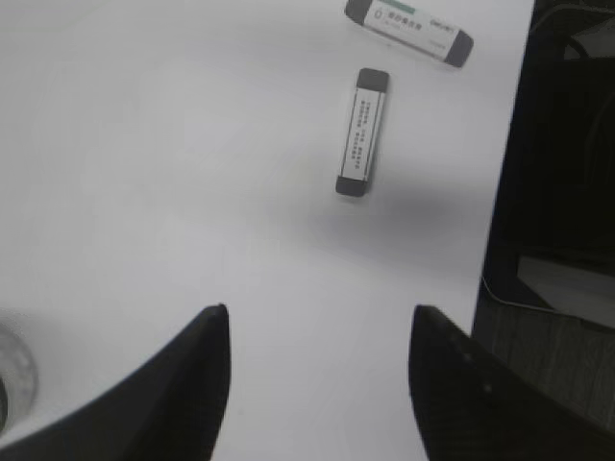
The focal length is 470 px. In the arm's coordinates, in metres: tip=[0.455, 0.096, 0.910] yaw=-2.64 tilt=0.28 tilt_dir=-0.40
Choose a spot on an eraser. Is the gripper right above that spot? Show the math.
Eraser: pixel (372, 82)
Where the gripper would land: (358, 242)
Offset right in the picture ≈ 0.005 m
Offset up in the picture ≈ 0.084 m
Picture right, in the arm's axes = (cos(yaw), sin(yaw)) = (cos(-2.64), sin(-2.64)) = (-0.877, -0.481)
Picture up, in the arm's axes = (-sin(yaw), cos(yaw)) = (0.481, -0.877)
Move = offset right × picture right + offset up × picture up = 0.005 × (-0.877, -0.481) + 0.084 × (0.481, -0.877) = (0.036, -0.076) m
Goal = tip + move = (0.455, 0.096) + (0.036, -0.076) = (0.491, 0.020) m
Length of the move = √(0.036² + (-0.076)²) = 0.084 m
Lined up (within 0.02 m)? 0.084 ≥ 0.02, so no
